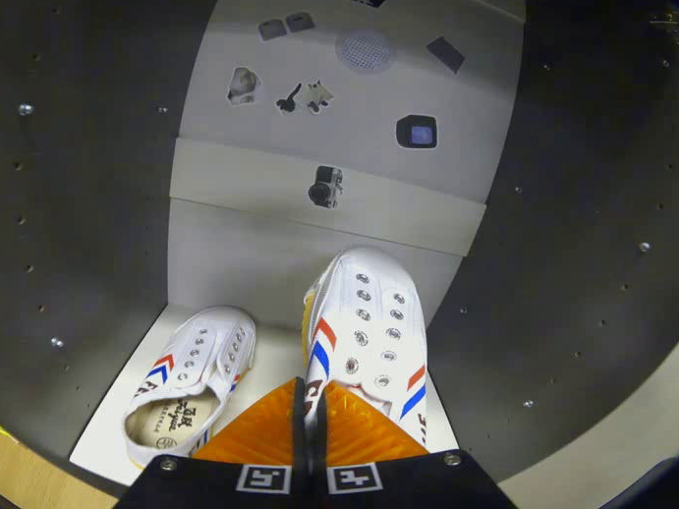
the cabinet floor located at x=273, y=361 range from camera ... 33.8 centimetres.
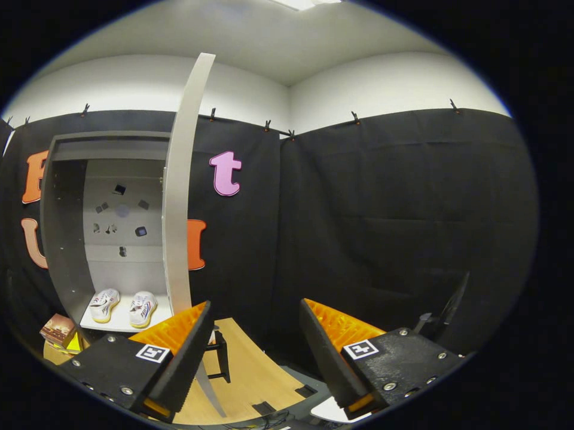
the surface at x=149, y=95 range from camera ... 67.1 centimetres.
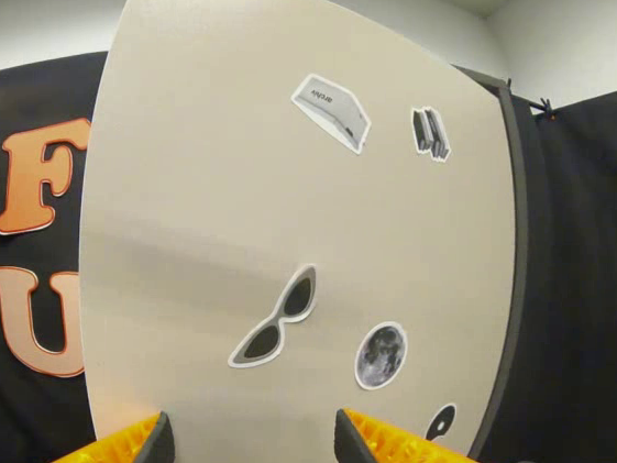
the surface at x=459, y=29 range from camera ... 106.1 centimetres.
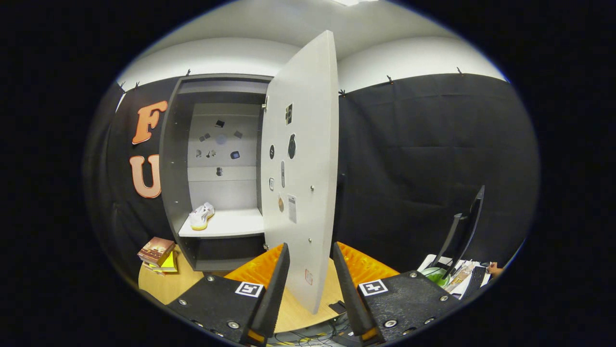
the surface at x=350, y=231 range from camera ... 116.8 centimetres.
